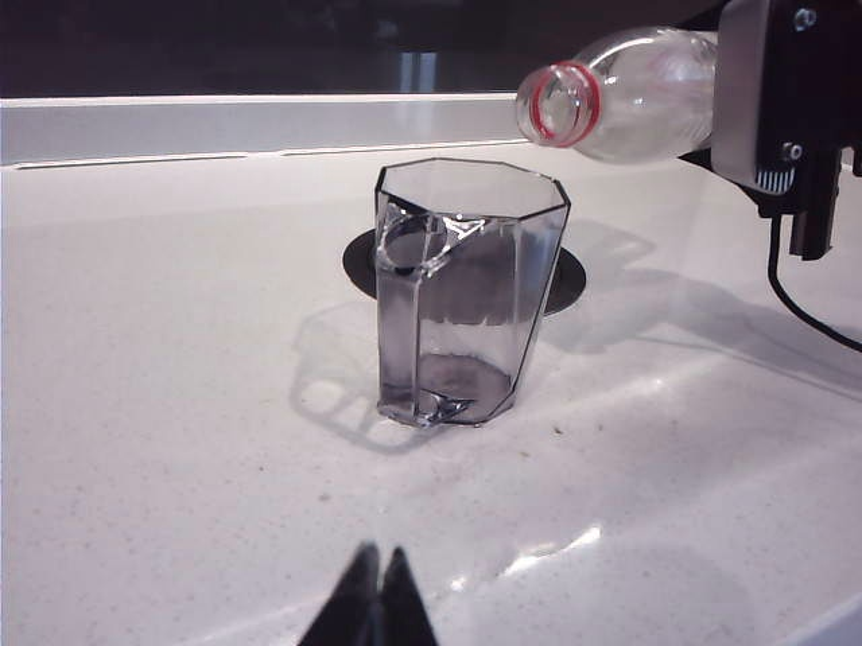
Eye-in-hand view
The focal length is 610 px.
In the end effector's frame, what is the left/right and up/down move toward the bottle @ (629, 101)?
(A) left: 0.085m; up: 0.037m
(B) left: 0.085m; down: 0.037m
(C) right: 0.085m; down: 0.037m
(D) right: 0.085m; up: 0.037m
(D) right: 0.085m; up: 0.037m
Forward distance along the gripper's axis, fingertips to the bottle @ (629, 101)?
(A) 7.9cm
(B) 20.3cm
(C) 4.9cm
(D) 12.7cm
(B) 20.3cm
